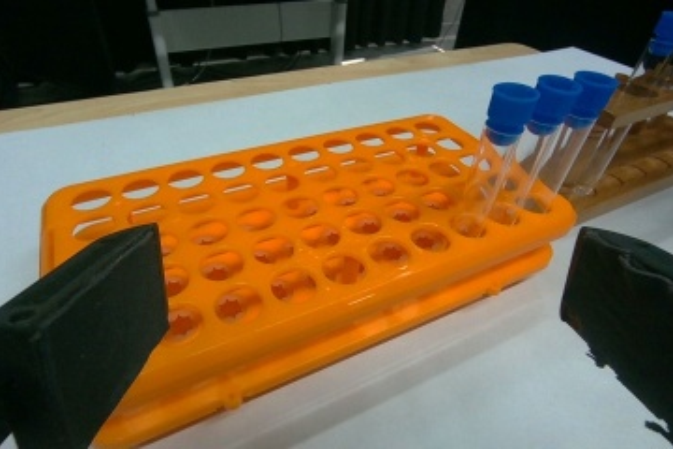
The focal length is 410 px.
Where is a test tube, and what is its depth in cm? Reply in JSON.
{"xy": [513, 98], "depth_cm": 14.4}
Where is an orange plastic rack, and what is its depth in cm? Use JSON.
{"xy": [318, 257], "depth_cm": 17.2}
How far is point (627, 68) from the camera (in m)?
0.527
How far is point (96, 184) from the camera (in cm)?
20.4
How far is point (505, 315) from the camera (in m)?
0.215
